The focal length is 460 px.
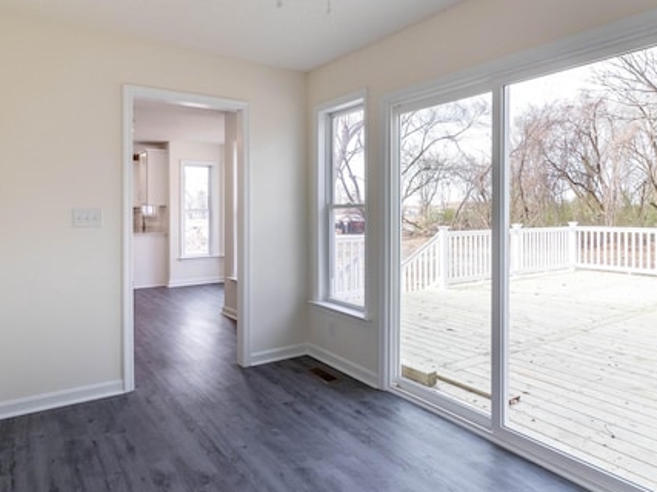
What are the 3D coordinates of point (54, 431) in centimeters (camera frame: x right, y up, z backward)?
(-166, -112, -287)

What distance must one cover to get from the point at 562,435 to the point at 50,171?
3.52m

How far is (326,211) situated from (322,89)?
1.08 meters

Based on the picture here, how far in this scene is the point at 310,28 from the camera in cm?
317

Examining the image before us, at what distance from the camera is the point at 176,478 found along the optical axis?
2367 mm

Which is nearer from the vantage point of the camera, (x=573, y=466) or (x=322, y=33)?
(x=573, y=466)

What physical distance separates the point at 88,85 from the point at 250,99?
1248 millimetres

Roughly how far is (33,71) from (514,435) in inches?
147

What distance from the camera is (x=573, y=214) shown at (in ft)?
7.73

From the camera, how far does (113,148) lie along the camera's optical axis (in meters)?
3.34

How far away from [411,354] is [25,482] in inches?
94.2

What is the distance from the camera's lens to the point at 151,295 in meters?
7.34

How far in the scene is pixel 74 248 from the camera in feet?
10.7

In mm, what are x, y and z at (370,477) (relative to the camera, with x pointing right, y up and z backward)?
(210, -1154, -2351)

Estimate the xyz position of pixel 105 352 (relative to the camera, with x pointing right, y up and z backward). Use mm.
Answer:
(-1610, -767, -3395)

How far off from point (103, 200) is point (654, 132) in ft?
10.9

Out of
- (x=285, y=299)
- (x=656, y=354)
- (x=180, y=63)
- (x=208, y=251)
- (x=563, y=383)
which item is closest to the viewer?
(x=656, y=354)

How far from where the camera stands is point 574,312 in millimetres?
2406

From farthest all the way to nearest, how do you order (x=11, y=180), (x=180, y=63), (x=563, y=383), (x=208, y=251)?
(x=208, y=251)
(x=180, y=63)
(x=11, y=180)
(x=563, y=383)

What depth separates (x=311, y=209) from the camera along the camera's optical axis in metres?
4.27

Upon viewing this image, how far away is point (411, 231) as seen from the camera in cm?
333

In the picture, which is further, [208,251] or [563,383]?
[208,251]
